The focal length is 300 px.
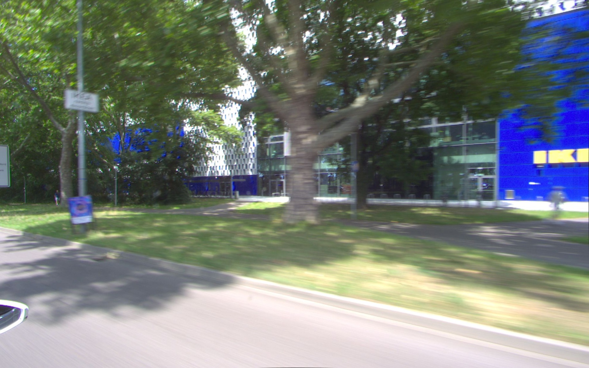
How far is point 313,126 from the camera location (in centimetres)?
1041

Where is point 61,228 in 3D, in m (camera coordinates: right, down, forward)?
(-8.34, 1.33, 10.77)

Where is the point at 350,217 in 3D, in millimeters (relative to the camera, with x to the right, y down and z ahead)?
(3195, 1544, 17249)

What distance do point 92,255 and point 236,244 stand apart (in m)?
3.48

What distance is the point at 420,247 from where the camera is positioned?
7699mm

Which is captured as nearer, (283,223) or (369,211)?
(283,223)

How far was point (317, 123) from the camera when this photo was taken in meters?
10.6

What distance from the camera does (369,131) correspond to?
2718cm

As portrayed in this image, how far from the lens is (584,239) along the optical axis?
916 cm

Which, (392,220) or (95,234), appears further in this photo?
(392,220)

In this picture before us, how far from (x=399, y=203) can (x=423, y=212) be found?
8393mm

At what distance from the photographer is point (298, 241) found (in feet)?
25.1

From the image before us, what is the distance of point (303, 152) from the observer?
10.2m

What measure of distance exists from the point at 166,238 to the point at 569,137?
31303mm

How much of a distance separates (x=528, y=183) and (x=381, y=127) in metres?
14.4

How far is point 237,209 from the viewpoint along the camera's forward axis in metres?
23.2

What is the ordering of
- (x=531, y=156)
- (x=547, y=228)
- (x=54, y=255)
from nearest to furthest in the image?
(x=54, y=255) < (x=547, y=228) < (x=531, y=156)

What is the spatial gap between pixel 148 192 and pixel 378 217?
2721 centimetres

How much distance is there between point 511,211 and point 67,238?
23001 millimetres

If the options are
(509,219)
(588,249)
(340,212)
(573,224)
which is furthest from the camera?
(340,212)

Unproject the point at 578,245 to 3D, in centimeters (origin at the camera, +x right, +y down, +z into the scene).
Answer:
(782, 149, 832)

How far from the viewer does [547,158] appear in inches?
1005

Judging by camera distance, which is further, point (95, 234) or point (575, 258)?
point (95, 234)
